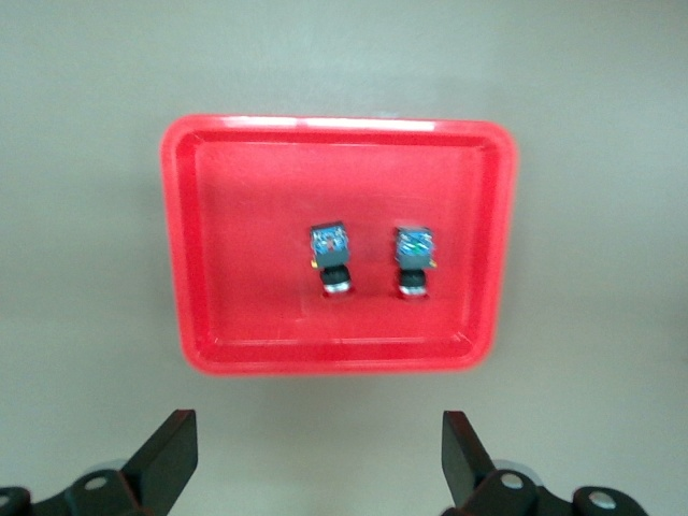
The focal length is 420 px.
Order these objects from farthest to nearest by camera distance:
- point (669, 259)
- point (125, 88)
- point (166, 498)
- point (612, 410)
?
1. point (612, 410)
2. point (669, 259)
3. point (125, 88)
4. point (166, 498)

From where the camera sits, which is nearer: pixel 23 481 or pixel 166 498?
pixel 166 498

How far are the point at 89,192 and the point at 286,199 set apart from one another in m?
0.188

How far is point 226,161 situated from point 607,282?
436 mm

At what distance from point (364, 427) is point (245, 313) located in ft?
0.665

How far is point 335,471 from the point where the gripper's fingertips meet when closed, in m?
0.406

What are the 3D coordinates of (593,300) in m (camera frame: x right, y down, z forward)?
(0.284, 0.044, 0.477)

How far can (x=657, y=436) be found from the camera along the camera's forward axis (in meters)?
0.544

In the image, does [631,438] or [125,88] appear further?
[631,438]

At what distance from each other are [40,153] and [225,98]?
18.0cm

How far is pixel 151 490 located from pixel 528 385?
483mm

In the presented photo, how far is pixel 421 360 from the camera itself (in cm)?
45.5

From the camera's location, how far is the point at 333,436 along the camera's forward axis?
0.503 meters

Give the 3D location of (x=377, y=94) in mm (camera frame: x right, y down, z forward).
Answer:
(29, -159, 391)

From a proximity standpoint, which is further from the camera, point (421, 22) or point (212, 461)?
point (212, 461)

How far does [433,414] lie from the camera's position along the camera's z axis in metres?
0.505

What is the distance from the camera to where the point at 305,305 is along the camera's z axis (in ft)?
1.477

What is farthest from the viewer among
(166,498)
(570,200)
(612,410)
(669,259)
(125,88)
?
(612,410)

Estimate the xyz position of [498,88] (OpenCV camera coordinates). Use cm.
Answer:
(14.5, -16.8, 39.9)

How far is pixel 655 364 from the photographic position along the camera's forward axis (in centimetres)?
51.0

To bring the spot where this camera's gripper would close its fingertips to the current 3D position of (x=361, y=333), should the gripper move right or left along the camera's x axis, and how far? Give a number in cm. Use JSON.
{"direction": "right", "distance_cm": 2.6}

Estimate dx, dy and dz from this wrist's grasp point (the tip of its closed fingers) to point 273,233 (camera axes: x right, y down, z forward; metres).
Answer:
(-0.064, -0.092, 0.259)

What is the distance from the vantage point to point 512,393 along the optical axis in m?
0.505

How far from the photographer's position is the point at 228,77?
37.7 cm

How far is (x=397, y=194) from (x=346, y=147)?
6.8 centimetres

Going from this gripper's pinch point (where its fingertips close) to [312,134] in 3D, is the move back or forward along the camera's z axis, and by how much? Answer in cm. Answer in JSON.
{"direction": "forward", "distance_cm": 22.1}

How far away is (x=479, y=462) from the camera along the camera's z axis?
0.378 feet
